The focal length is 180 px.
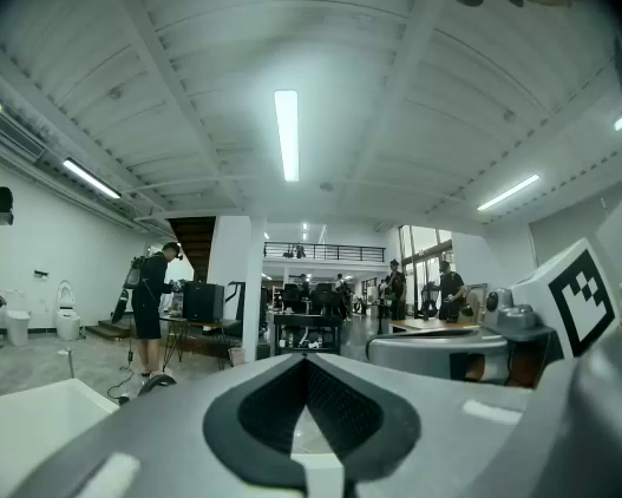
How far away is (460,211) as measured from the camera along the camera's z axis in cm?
311.0

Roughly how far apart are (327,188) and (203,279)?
429.2 centimetres

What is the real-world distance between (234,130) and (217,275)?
254.8 centimetres

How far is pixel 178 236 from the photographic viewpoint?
3719 millimetres

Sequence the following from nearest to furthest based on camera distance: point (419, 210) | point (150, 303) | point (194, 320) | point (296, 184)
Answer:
1. point (150, 303)
2. point (194, 320)
3. point (296, 184)
4. point (419, 210)

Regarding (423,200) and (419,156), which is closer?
(419,156)

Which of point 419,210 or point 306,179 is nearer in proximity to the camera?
point 306,179

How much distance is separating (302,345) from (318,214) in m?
2.29

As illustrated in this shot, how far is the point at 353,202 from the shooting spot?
3314mm

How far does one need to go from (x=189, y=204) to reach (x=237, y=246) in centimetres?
128.7

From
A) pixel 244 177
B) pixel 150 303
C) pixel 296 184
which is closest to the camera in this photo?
pixel 150 303

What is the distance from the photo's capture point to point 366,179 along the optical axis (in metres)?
2.62

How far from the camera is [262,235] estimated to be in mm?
3159

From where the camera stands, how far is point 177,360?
196.1 cm

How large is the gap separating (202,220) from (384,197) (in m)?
3.79

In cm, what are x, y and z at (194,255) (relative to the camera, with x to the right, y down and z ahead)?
(-303.6, 12.4, 410.7)

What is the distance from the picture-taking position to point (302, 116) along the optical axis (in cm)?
163.8

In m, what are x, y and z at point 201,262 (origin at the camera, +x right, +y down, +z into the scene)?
(-2.911, 0.321, 4.238)

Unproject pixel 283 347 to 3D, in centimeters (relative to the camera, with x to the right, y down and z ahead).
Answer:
(-40.9, 150.7, 245.3)

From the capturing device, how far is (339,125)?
1739 mm

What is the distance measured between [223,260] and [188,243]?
151.2cm

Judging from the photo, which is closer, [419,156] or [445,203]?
[419,156]

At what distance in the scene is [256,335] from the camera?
8.818 feet
